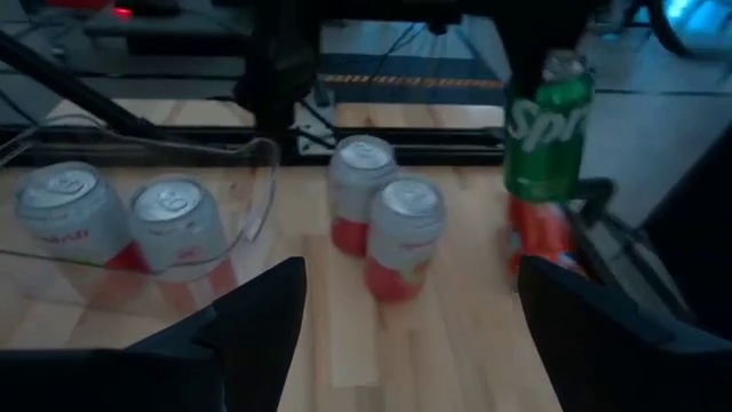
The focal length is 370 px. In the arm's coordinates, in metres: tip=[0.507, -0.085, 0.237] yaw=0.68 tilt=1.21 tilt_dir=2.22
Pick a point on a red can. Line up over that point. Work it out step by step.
Red can: pixel (540, 227)
Spot straight below the gripper: below the image
Offset right in the image ≈ 0.179 m
Offset up in the image ≈ 0.207 m
Image right, in the arm's axes = (cos(yaw), sin(yaw)) = (cos(0.68), sin(0.68)) = (0.778, 0.629)
Image up, in the arm's axes = (-sin(yaw), cos(yaw)) = (-0.629, 0.778)
Move = offset right × image right + offset up × image up = 0.179 × (0.778, 0.629) + 0.207 × (-0.629, 0.778) = (0.009, 0.274) m
Goal = tip + move = (0.507, -0.085) + (0.009, 0.274) = (0.516, 0.189) m
Distance to move = √(0.009² + 0.274²) = 0.274 m
Lined up before moving (within 0.02 m)? 0.274 ≥ 0.02, so no
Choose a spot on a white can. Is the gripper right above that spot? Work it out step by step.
White can: pixel (407, 207)
Spot straight below the gripper: below the image
Offset right in the image ≈ 0.028 m
Offset up in the image ≈ 0.164 m
Image right, in the arm's axes = (cos(yaw), sin(yaw)) = (cos(0.68), sin(0.68)) = (0.778, 0.629)
Image up, in the arm's axes = (-sin(yaw), cos(yaw)) = (-0.629, 0.778)
Move = offset right × image right + offset up × image up = 0.028 × (0.778, 0.629) + 0.164 × (-0.629, 0.778) = (-0.081, 0.145) m
Goal = tip + move = (0.507, -0.085) + (-0.081, 0.145) = (0.426, 0.060) m
Distance to move = √((-0.081)² + 0.145²) = 0.166 m
Lined up (within 0.02 m)? 0.166 ≥ 0.02, so no
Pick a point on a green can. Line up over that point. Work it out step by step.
Green can: pixel (544, 119)
Spot straight below the gripper: below the image
Offset right in the image ≈ 0.126 m
Offset up in the image ≈ 0.186 m
Image right, in the arm's axes = (cos(yaw), sin(yaw)) = (cos(0.68), sin(0.68)) = (0.778, 0.629)
Image up, in the arm's axes = (-sin(yaw), cos(yaw)) = (-0.629, 0.778)
Move = offset right × image right + offset up × image up = 0.126 × (0.778, 0.629) + 0.186 × (-0.629, 0.778) = (-0.019, 0.224) m
Goal = tip + move = (0.507, -0.085) + (-0.019, 0.224) = (0.488, 0.139) m
Distance to move = √((-0.019)² + 0.224²) = 0.225 m
Lined up before moving (within 0.02 m)? 0.225 ≥ 0.02, so no
